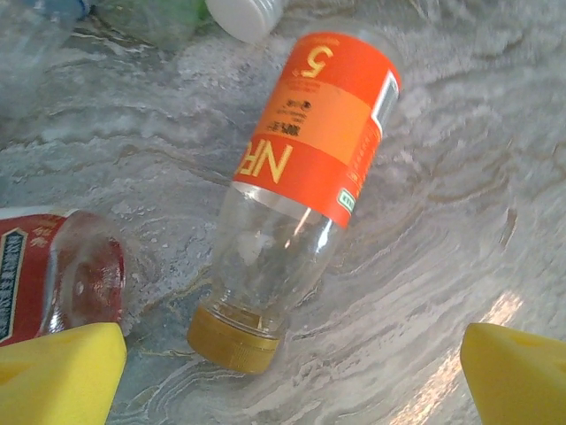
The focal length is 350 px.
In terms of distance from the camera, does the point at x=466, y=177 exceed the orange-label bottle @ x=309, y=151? yep
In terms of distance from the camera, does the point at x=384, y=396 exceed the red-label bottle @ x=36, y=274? yep
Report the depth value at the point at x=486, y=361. 8.2 centimeters.
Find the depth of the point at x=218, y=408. Its depth is about 17.2 centimeters.
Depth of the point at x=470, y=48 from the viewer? Looks like 22.6 centimeters.
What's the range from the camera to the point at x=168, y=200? Approximately 19.4 centimeters.
